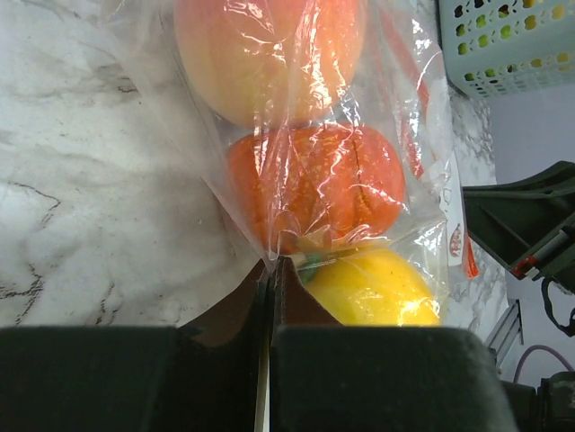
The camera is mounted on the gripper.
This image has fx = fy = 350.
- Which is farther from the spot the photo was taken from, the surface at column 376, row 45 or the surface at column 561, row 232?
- the surface at column 561, row 232
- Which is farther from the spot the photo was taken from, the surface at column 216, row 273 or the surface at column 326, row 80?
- the surface at column 216, row 273
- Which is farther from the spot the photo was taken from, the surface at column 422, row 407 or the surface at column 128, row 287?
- the surface at column 128, row 287
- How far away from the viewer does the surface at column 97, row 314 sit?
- about 12.9 cm
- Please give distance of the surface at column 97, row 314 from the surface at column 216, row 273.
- about 5.5 cm
